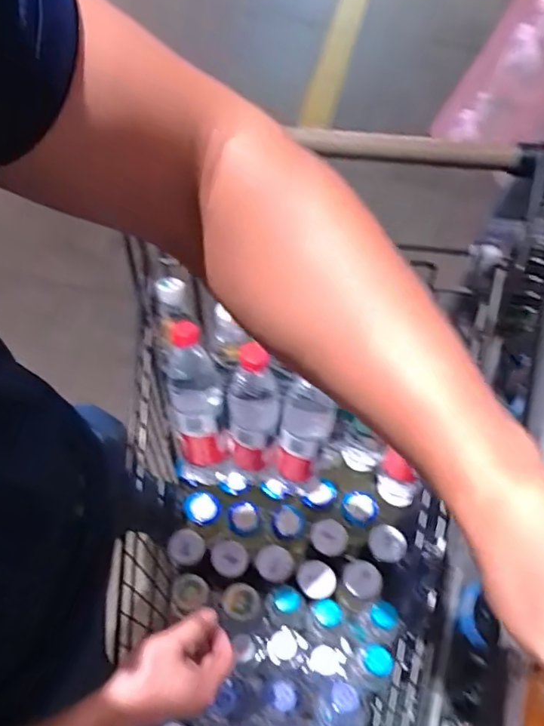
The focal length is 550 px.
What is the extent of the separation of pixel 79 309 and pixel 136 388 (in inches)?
42.28

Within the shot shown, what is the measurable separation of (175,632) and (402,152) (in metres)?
0.557

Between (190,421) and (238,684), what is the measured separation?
335mm

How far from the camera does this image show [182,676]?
1.337 ft

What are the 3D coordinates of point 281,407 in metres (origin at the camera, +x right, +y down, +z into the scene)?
(0.011, 0.070, 0.717)

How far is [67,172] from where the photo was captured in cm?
27.1

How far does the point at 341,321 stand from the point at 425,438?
7.0 cm

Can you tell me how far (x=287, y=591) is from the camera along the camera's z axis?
26.84 inches

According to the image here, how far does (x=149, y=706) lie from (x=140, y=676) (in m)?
0.024

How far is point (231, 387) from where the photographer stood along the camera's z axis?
728 millimetres

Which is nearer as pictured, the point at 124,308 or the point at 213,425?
the point at 213,425

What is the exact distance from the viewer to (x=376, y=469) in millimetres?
786

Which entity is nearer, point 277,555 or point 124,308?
point 277,555

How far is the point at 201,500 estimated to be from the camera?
76.2cm

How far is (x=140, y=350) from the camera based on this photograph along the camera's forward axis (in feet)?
2.218

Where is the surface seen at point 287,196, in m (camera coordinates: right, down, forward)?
(0.007, -0.074, 0.300)

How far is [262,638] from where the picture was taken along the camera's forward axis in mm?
644

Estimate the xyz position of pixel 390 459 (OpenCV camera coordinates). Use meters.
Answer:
(0.162, 0.144, 0.747)

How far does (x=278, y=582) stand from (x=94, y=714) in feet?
1.179

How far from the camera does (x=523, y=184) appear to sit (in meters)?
0.672
